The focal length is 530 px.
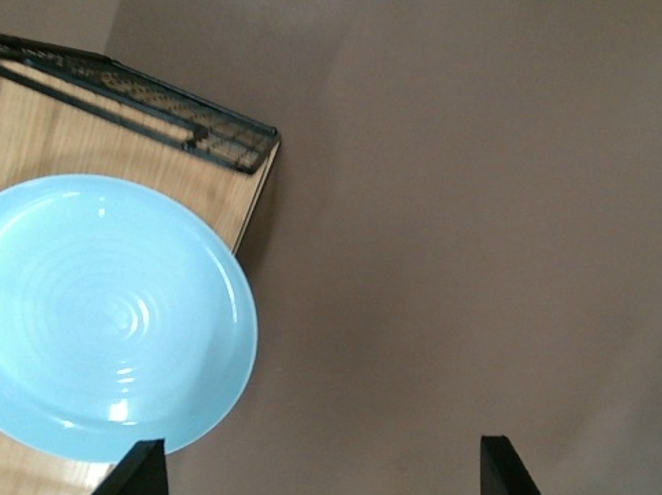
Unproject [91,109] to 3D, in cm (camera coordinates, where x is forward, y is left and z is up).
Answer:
(29.3, 12.9, 7.4)

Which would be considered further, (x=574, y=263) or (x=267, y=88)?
(x=574, y=263)

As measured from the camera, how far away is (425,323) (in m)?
0.524

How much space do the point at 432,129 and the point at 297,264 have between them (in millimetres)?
174

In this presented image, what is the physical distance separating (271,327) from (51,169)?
0.860 ft

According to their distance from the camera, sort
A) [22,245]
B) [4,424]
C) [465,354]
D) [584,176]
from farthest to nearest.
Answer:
[465,354] > [584,176] > [4,424] > [22,245]

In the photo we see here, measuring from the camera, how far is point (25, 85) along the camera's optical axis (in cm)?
27.5

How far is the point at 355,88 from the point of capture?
458 mm

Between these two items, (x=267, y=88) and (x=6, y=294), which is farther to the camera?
(x=267, y=88)

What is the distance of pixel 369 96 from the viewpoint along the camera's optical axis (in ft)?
1.509

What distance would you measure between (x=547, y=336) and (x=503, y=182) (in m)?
0.171

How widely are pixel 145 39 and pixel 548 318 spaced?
452 mm

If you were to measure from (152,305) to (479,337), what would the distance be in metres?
0.331

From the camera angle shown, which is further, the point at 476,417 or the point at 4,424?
the point at 476,417

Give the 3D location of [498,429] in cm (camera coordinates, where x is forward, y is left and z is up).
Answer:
(56.4, -18.2, -19.7)

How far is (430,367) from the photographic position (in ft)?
1.767

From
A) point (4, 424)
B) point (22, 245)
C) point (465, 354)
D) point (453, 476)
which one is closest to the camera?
point (22, 245)

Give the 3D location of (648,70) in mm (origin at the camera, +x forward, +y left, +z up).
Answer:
(463, -286, 159)

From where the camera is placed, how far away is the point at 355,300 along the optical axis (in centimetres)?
51.3

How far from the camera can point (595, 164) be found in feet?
1.590

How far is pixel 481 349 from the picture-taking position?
0.535 meters

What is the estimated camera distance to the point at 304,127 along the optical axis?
1.525ft

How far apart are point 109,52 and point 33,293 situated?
8.59 inches
